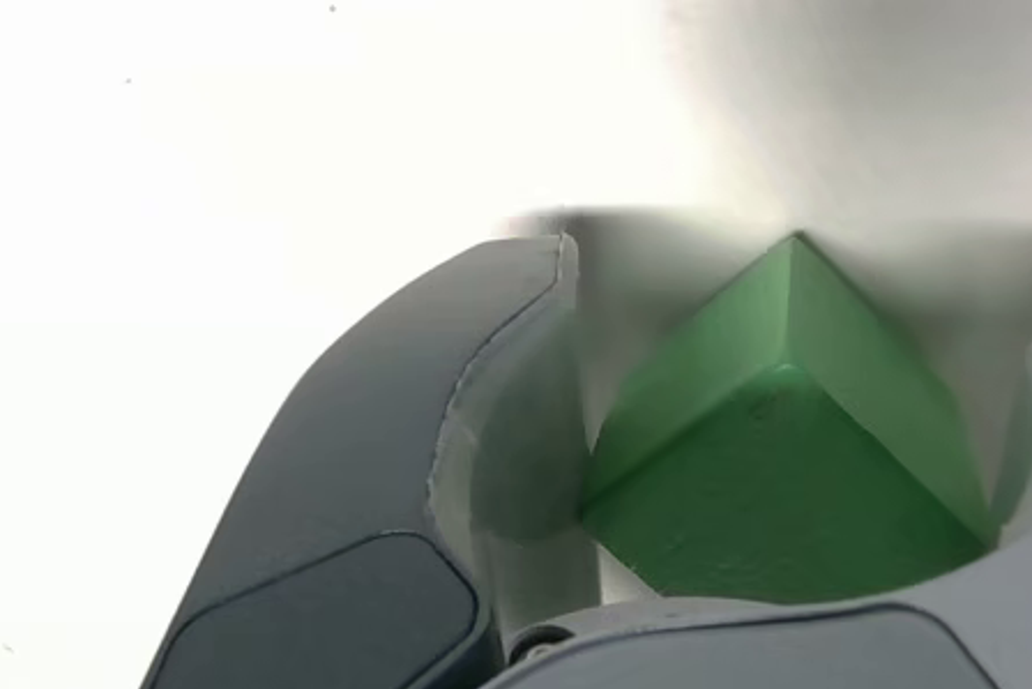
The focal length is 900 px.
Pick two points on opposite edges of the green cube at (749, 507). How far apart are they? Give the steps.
Actual size ≈ 5.5 cm
Edges: (655, 588), (920, 362)
Apparent size = √((920 − 655)² + (588 − 362)²) = 348 px
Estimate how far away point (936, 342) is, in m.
0.148
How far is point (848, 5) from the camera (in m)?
0.129
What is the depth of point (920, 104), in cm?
13.2
